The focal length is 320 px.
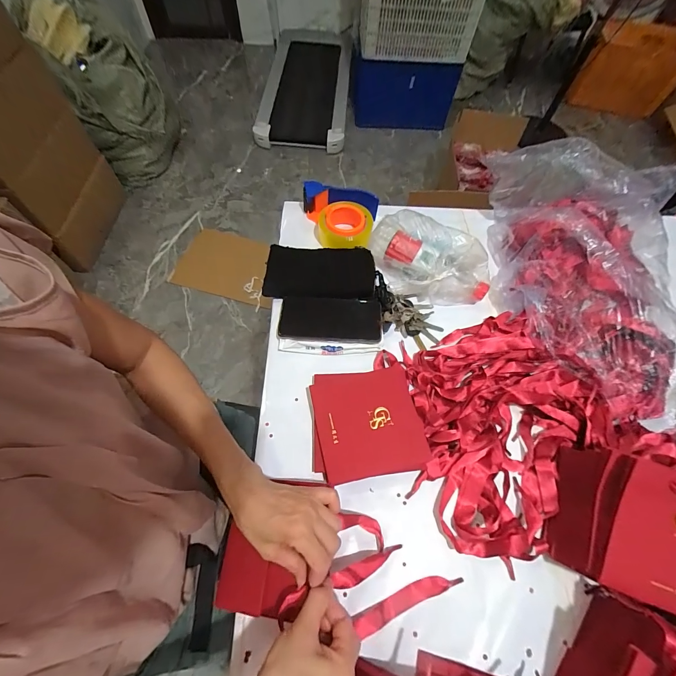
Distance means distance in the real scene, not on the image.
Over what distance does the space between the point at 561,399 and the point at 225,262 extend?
1618 mm

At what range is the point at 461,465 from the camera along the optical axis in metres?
0.443

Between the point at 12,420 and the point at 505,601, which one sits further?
the point at 505,601

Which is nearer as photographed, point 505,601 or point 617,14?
point 505,601

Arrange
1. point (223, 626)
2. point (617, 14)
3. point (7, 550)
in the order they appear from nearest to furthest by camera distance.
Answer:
1. point (7, 550)
2. point (223, 626)
3. point (617, 14)

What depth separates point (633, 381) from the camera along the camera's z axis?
46.8cm

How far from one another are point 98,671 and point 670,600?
1.779ft

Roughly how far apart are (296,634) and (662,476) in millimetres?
402

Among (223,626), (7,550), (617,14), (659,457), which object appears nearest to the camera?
(7,550)

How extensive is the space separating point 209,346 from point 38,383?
122.5cm

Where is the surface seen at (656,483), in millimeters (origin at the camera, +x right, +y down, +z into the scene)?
(337, 154, 339)

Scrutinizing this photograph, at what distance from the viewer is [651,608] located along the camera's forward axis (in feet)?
1.075

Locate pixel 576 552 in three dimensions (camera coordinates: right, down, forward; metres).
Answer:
(0.281, 0.252, 0.377)

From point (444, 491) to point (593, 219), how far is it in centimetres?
51.8

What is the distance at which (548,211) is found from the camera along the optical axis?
1.829ft

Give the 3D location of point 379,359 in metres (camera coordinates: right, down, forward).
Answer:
(0.067, 0.035, 0.513)

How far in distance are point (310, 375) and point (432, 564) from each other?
0.296 metres

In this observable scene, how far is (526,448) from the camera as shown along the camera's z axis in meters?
0.471

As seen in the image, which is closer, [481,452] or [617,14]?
[481,452]

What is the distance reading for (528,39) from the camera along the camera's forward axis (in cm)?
190.0

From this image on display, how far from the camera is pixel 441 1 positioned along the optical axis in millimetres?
1406

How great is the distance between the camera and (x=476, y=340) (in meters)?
0.534

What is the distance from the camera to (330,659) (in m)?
0.284
